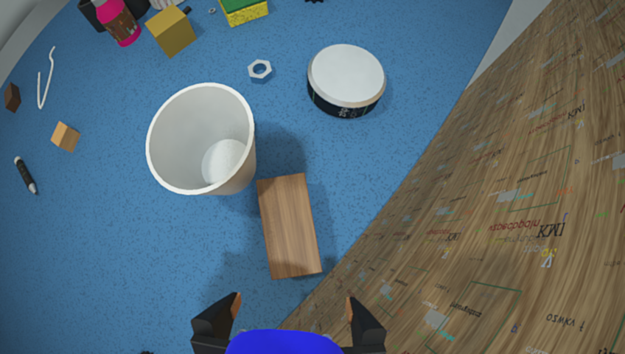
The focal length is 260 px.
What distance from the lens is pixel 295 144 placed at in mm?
265

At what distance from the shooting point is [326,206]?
0.826ft

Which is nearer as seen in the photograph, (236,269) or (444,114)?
(236,269)

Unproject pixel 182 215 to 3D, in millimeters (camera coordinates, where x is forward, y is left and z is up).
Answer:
(243, 137, -41)

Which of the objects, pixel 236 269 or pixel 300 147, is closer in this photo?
pixel 236 269

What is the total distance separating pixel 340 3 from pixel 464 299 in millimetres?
410

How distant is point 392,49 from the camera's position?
301 mm

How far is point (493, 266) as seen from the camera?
19.2cm

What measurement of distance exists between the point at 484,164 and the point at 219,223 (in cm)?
41.5

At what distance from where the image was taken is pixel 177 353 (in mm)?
207

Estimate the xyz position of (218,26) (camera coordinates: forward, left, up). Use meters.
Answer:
(0.300, 0.133, 0.212)

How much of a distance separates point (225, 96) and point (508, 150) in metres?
0.392

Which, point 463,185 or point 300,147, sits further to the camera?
point 463,185

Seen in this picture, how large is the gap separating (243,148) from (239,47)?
144 mm

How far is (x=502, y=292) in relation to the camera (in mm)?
157

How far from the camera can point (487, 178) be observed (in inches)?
12.83

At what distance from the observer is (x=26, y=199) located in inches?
9.02
